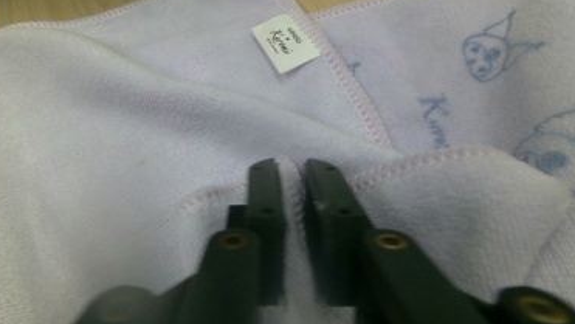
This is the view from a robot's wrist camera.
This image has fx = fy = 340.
A grasp on the label at column 285, row 44 requires a jaw opening of about 0.8 inches.
